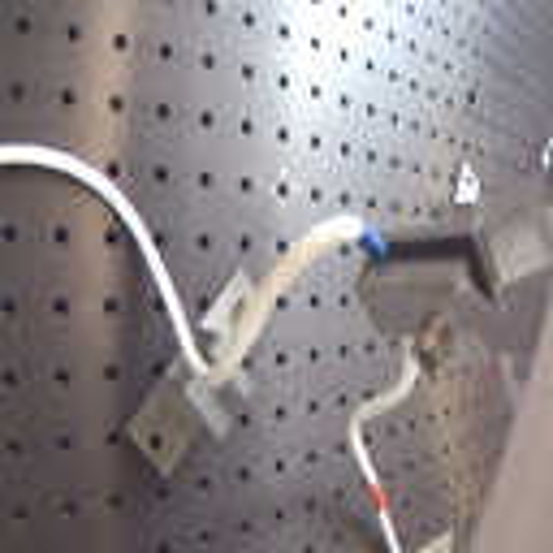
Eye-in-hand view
**Question:** How far away from the viewer does the small metal fixture at pixel (196, 399) sit (inches)?
**Answer:** Depth: 7.9 inches.

**Question:** Given the spot at pixel (205, 54) and the spot at pixel (408, 71), return the one farther from the camera.
**Answer:** the spot at pixel (408, 71)

**Question:** Okay, how far behind the spot at pixel (114, 378) does the spot at pixel (270, 490) sit (inches)?
**Answer:** Just about 1.4 inches.

**Question:** Where along the depth axis is the spot at pixel (162, 378), counting from the camera (inches)?
**Answer:** Close to 8.6 inches.

**Question:** what is distance of the spot at pixel (127, 356) to the camera
[inches]
**Answer:** About 8.2 inches.

